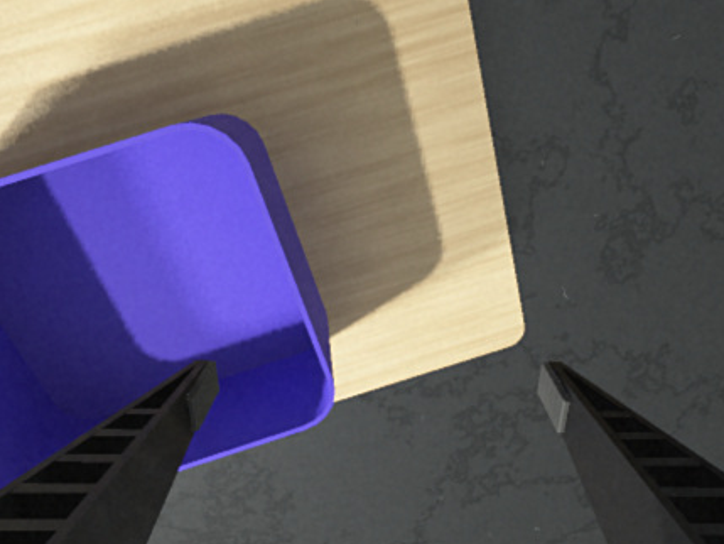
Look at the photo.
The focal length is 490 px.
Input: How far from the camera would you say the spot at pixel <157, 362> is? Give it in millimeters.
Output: 271
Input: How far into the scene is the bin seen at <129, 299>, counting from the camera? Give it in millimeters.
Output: 258
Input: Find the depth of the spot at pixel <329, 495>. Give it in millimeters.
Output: 321
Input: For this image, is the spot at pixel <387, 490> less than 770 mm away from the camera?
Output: yep
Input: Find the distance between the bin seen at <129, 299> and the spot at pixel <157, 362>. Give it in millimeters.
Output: 39
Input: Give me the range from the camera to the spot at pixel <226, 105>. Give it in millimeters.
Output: 234
